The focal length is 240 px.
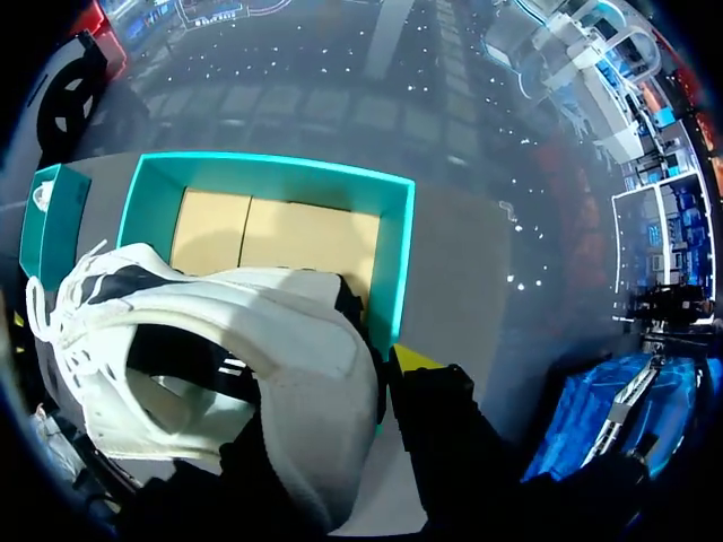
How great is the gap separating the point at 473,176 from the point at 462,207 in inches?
3.15

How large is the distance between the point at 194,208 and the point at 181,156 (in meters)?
0.143

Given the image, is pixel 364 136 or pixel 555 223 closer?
pixel 364 136

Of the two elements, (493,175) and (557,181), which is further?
(557,181)

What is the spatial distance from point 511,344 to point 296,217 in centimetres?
49.2

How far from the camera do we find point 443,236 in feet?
1.335

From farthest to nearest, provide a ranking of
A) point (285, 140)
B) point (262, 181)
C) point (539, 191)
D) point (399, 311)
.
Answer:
point (539, 191)
point (285, 140)
point (262, 181)
point (399, 311)

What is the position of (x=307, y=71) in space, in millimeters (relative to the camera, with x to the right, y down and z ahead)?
(-127, -405, 384)

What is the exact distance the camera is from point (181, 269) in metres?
0.318

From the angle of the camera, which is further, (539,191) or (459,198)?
(539,191)

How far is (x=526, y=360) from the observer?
1.421ft

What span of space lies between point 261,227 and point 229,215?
6.1cm

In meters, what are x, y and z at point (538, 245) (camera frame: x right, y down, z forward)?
(0.400, -0.035, 0.456)

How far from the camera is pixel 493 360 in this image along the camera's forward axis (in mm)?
413

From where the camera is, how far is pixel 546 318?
0.450m

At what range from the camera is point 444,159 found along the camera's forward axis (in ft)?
1.384

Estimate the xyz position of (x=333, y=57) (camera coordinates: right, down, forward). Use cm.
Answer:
(-7.6, -46.6, 39.7)

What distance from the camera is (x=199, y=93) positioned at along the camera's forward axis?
0.339 m

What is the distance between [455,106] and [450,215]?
27.8 cm

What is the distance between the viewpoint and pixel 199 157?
0.699 feet

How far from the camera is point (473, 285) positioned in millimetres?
412

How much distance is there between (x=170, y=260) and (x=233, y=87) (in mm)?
378

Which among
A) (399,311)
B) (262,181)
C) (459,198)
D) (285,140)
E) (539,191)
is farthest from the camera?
(539,191)
